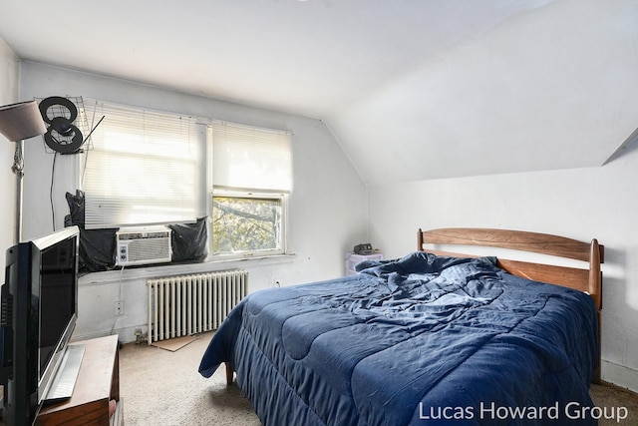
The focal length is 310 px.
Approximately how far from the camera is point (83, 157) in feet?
8.84

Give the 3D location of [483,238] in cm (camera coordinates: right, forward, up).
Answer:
(162, 300, -25)

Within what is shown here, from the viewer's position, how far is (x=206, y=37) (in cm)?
216

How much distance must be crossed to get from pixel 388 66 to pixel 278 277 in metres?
2.54

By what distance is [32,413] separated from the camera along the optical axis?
0.88 metres

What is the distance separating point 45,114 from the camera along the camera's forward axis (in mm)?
2539

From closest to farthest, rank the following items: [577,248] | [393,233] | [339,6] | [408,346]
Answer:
[408,346] < [339,6] < [577,248] < [393,233]

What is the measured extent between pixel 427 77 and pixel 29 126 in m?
2.72

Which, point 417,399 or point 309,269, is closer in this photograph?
point 417,399

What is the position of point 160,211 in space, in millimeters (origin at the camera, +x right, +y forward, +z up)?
(-1552, 3002, 20)

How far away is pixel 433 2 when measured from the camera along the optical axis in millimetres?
1782

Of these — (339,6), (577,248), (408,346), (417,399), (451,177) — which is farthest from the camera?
(451,177)

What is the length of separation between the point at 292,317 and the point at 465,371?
0.88 m

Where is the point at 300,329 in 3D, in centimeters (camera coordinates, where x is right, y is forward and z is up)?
(-9, 155, -59)

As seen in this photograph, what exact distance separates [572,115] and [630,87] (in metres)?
0.35

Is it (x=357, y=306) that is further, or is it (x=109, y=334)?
(x=109, y=334)

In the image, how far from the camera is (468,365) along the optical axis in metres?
1.16

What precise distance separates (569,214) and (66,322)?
3.40 m

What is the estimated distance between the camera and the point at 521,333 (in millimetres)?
1458

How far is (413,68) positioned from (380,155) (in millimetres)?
1363

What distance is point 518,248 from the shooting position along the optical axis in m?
2.75

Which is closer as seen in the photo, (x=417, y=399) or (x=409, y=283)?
(x=417, y=399)

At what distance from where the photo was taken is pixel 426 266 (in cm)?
290
